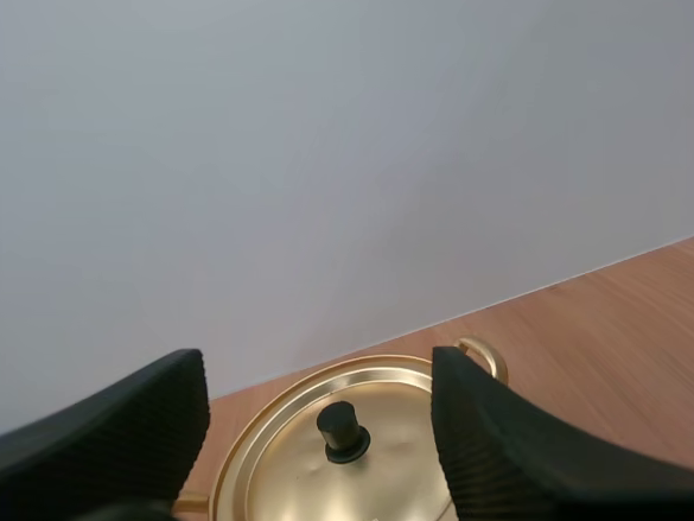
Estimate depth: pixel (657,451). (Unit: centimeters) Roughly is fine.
~28 cm
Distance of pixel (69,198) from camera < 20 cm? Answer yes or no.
no
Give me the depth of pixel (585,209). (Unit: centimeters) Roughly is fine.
~44 cm
